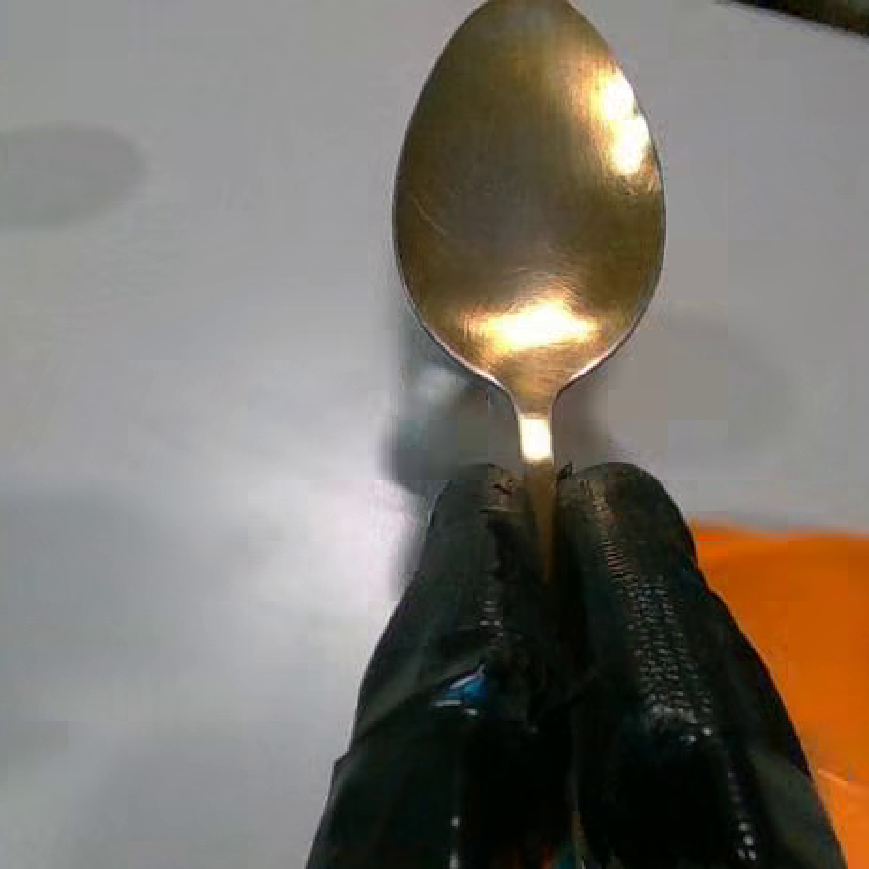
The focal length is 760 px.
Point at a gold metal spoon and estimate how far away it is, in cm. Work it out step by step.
Pixel: (532, 209)
Edges: (402, 284), (655, 284)
Apparent size = 655 − 402 = 253 px
Actual size ≈ 4.1 cm
Depth = focal length × actual size / apparent size = 760 × 4.1 / 253 = 12.3 cm
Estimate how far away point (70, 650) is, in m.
0.236
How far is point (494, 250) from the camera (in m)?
0.124
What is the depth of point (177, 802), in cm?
21.4
